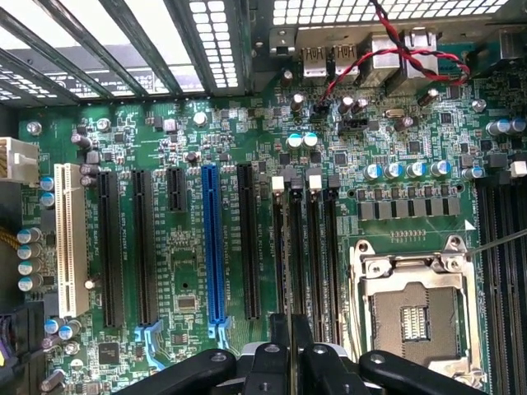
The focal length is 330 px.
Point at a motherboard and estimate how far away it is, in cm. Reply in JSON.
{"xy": [190, 271], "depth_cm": 19.2}
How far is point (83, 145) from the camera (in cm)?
18.9
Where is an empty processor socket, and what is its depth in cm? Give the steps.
Position in the image: (412, 316)
Opposite edges: (350, 316), (477, 310)
Size in the image = sqrt((477 - 350)^2 + (316 - 310)^2) = 127 px
Real size: about 7.7 cm
Distance = focal length * real size / size in the image = 330 * 7.7 / 127 = 20.0 cm
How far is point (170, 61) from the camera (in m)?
0.152
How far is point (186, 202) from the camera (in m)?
0.191
